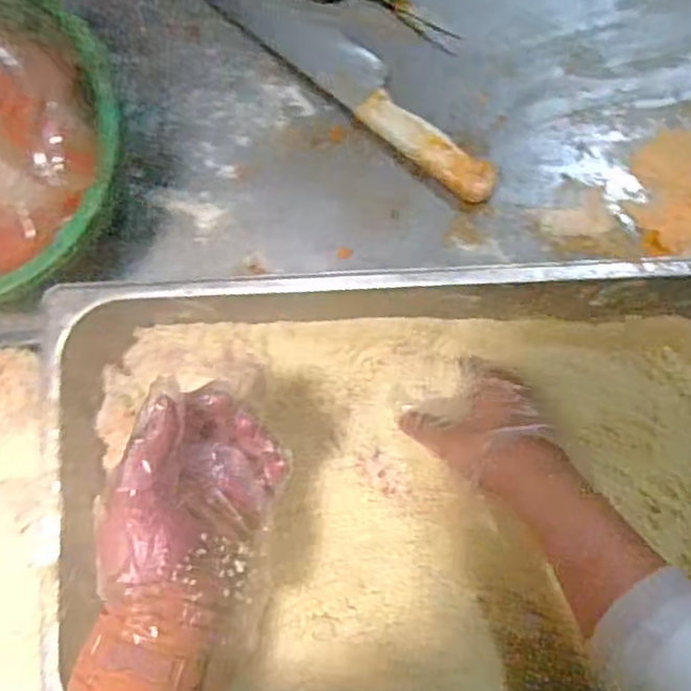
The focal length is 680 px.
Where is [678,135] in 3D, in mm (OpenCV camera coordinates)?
(294, -183, 600)

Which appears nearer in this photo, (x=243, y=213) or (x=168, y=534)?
(x=168, y=534)

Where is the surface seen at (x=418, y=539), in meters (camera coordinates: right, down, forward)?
(0.058, 0.154, 0.530)

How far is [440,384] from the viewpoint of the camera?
0.545 meters

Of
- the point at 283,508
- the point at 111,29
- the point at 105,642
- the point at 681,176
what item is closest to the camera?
the point at 105,642

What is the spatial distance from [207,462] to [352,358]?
0.183 metres

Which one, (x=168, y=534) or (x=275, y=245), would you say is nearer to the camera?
(x=168, y=534)

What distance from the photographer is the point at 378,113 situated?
0.595 meters

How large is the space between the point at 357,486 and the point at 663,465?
0.249 meters

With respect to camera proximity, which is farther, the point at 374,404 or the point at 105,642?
the point at 374,404

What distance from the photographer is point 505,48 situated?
24.66 inches

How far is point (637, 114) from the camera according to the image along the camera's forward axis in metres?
0.609

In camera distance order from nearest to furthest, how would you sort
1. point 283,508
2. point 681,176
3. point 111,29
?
1. point 283,508
2. point 681,176
3. point 111,29

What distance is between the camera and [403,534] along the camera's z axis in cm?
53.3

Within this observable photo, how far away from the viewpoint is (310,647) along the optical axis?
505 mm

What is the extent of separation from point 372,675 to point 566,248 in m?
0.385

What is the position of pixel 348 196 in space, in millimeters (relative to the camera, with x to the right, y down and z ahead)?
(4, -130, 619)

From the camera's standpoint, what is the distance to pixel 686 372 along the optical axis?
21.49 inches

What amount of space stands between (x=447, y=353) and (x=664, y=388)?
182 mm

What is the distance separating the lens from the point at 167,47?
65.8cm

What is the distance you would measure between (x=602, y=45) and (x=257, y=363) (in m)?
0.415

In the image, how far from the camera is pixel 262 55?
0.651 m

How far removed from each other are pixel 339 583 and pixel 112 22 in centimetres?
53.6
